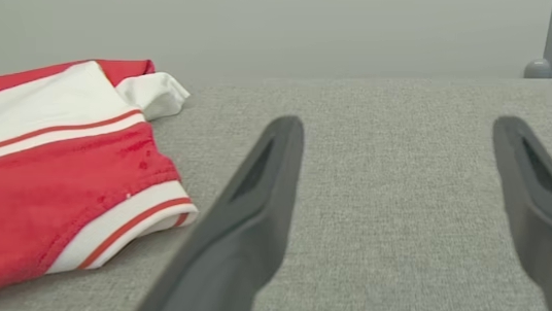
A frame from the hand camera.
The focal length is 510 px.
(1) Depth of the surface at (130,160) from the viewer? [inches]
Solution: 11.5
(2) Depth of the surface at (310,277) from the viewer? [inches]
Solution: 9.6
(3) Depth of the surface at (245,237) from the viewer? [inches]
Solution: 3.1
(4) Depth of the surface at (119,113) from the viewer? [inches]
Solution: 12.7
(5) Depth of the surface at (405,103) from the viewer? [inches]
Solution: 14.9
